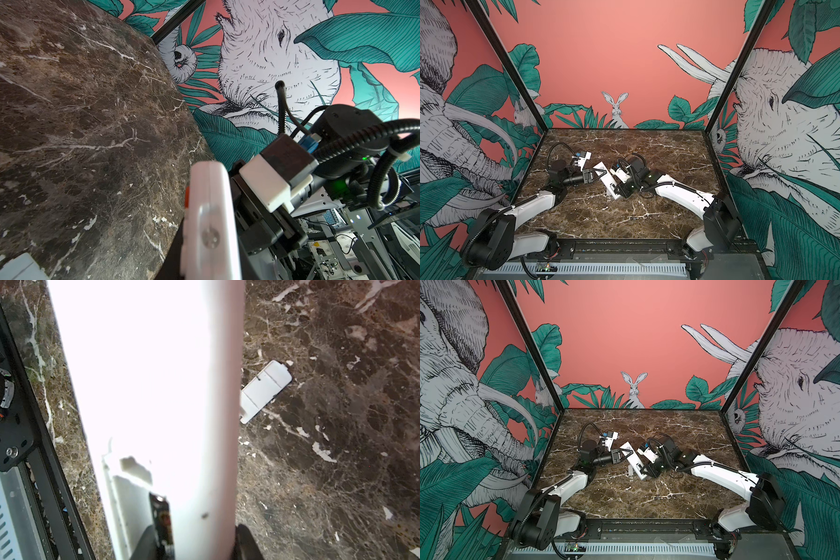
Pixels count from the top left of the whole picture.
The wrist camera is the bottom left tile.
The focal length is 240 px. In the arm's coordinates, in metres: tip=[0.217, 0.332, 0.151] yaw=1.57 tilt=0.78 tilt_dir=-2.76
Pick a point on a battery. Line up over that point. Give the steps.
Battery: pixel (165, 524)
Where the gripper would land: (191, 539)
Error right in the image ≈ 0.000 m
Error up in the image ≈ 0.010 m
Image right, in the arm's axes = (cos(yaw), sin(yaw)) = (cos(1.57), sin(1.57)) = (0.001, 1.000)
Image up, in the arm's axes = (-sin(yaw), cos(yaw)) = (-1.000, 0.001)
Move = error right · image right + error up · image up = 0.000 · (0.001, 1.000) + 0.010 · (-1.000, 0.001) = (-0.010, 0.000) m
Target = tip + move = (0.217, 0.332) + (-0.010, 0.000) = (0.207, 0.332) m
Distance to move = √((-0.010)² + 0.000²) = 0.010 m
Lined up before the move (within 0.02 m)? 0.010 < 0.02, so yes
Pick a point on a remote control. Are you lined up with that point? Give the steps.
Remote control: pixel (143, 343)
Where the gripper would land: (191, 539)
Error right in the image ≈ 0.010 m (as if seen from straight overhead; perspective puts the point's pixel left of the landing spot)
Error up in the image ≈ 0.050 m
Image right, in the arm's axes = (cos(yaw), sin(yaw)) = (cos(1.57), sin(1.57)) = (0.001, 1.000)
Image up, in the arm's axes = (-sin(yaw), cos(yaw)) = (-1.000, 0.001)
Move = error right · image right + error up · image up = 0.010 · (0.001, 1.000) + 0.050 · (-1.000, 0.001) = (-0.050, 0.010) m
Target = tip + move = (0.217, 0.332) + (-0.050, 0.010) = (0.167, 0.342) m
Distance to move = √((-0.050)² + 0.010²) = 0.051 m
Lined up (within 0.02 m)? 0.051 ≥ 0.02, so no
